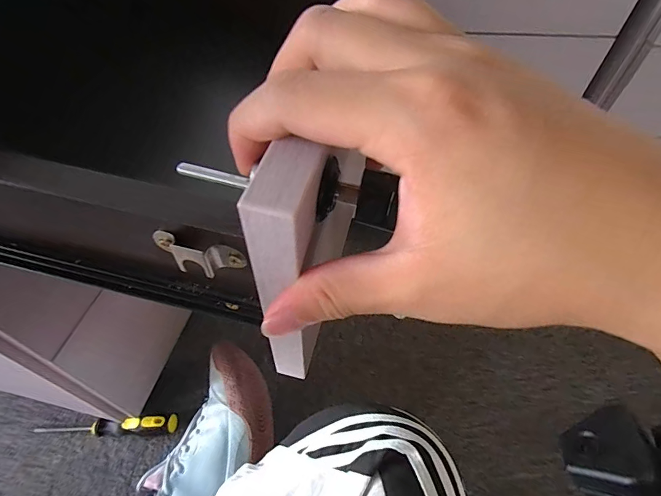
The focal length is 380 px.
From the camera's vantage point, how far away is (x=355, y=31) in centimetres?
10.9

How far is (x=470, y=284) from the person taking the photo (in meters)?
0.098

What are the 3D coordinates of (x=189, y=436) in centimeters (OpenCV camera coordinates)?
(-17.1, 23.2, 47.6)

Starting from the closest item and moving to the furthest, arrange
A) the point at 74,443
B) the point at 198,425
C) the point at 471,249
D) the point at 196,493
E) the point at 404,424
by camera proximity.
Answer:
the point at 471,249
the point at 404,424
the point at 196,493
the point at 198,425
the point at 74,443

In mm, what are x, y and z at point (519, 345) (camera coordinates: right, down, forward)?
(314, 161, 623)

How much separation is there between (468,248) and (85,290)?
37.2cm

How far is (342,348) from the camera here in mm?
625

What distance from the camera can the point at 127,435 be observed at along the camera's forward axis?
0.530 meters

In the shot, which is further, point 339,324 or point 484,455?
point 339,324

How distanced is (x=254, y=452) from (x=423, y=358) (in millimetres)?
288

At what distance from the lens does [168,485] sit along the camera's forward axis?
1.433 ft

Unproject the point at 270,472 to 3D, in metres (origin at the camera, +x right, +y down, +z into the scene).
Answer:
(-0.059, 0.228, 0.391)

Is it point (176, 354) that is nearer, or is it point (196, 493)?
point (196, 493)

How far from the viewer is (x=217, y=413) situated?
18.76 inches

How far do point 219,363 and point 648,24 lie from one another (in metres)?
0.673

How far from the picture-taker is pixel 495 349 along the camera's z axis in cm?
61.8

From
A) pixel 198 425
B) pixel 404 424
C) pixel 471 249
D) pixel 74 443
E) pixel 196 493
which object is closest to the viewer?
pixel 471 249

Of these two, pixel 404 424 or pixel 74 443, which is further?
pixel 74 443

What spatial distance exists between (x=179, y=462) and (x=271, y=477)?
5.62 inches

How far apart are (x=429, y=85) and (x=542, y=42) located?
1.658ft

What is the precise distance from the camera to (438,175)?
9.1 centimetres

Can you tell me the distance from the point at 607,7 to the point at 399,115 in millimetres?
520

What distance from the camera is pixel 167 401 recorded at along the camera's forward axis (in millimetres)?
590
